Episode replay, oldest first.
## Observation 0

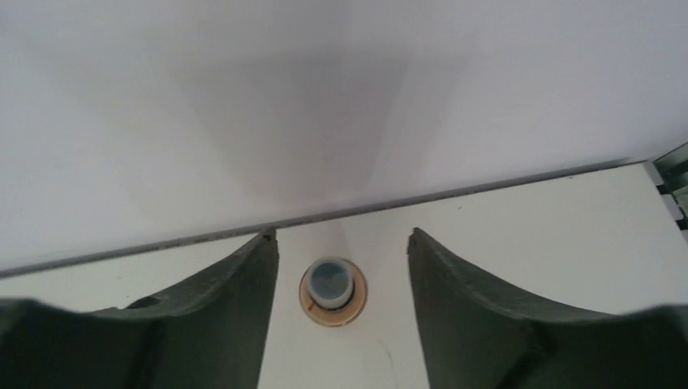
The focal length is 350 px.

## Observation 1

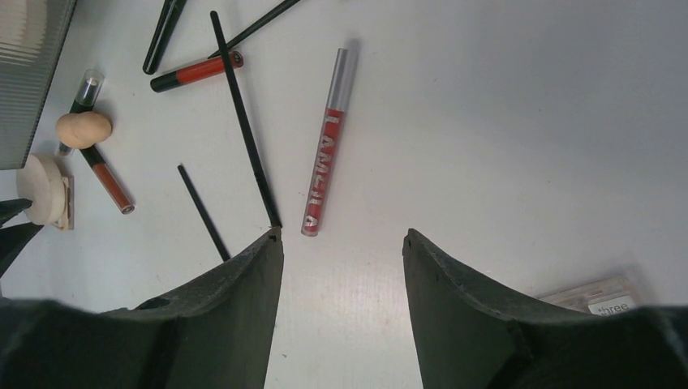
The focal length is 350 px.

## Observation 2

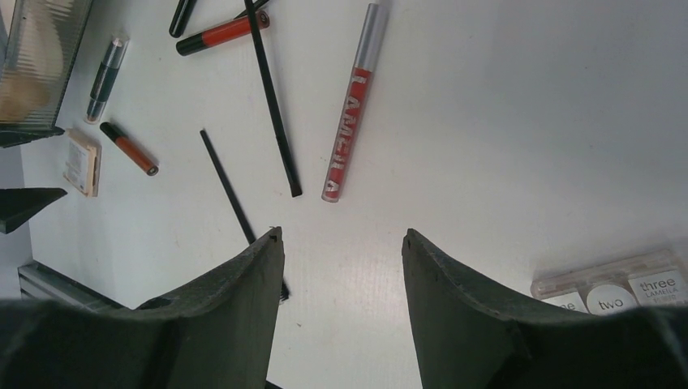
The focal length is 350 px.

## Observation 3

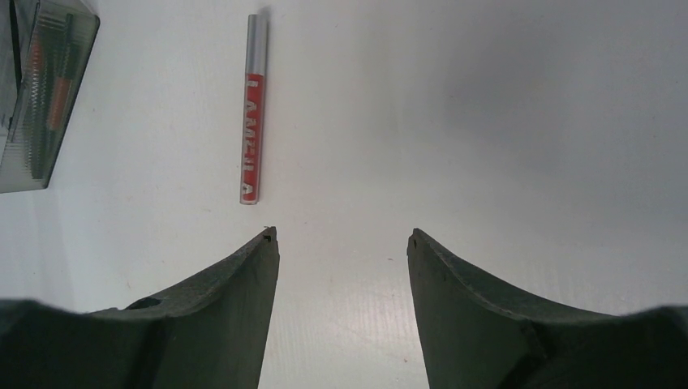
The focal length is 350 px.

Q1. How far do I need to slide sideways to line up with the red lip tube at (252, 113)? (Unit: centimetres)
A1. left by 6.5

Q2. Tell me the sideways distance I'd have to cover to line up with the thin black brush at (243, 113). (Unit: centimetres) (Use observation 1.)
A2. left by 7.9

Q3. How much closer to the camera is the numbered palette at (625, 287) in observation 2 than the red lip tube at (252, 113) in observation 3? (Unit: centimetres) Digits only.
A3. 8.2

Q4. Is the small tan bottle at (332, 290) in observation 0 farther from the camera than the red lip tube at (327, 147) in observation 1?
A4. No.

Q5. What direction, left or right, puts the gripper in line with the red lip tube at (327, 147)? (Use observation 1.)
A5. left

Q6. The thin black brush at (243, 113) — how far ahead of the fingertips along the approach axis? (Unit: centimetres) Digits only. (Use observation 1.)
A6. 14.0

